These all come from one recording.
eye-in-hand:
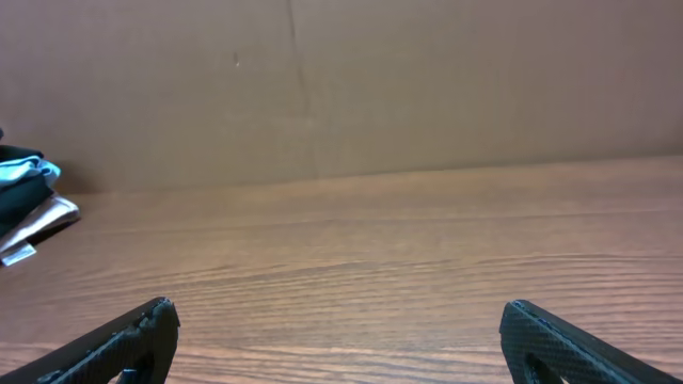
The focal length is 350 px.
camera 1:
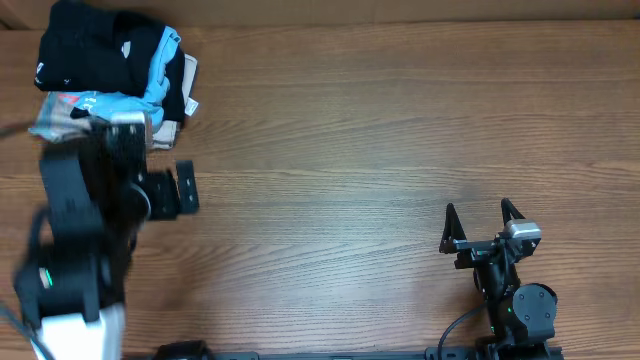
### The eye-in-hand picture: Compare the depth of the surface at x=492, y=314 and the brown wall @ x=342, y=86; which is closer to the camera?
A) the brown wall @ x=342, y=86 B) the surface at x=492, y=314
B

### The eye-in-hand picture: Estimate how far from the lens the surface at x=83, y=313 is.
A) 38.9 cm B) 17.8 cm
A

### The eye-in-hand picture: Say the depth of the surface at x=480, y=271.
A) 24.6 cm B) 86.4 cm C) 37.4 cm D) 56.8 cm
C

